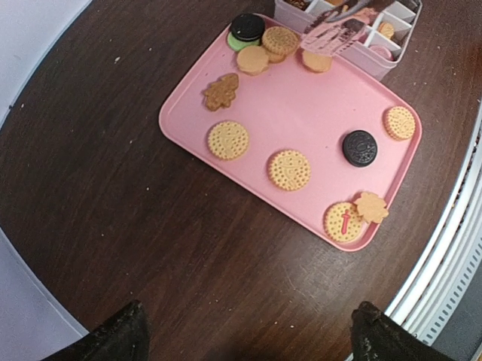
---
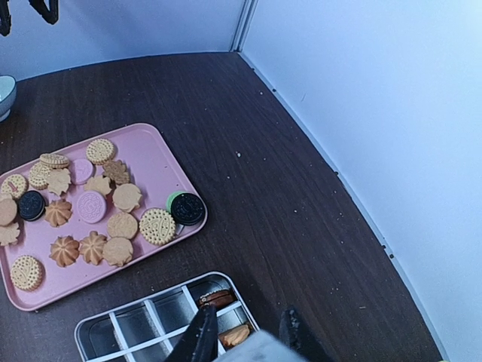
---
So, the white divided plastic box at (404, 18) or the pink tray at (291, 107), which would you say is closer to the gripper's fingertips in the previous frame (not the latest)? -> the pink tray
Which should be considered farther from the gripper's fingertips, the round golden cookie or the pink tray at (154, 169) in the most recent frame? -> the pink tray
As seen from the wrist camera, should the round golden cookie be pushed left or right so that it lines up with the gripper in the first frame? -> right
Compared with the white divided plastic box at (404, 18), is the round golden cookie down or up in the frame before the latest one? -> down
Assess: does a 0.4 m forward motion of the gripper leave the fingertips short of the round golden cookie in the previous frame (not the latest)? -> no
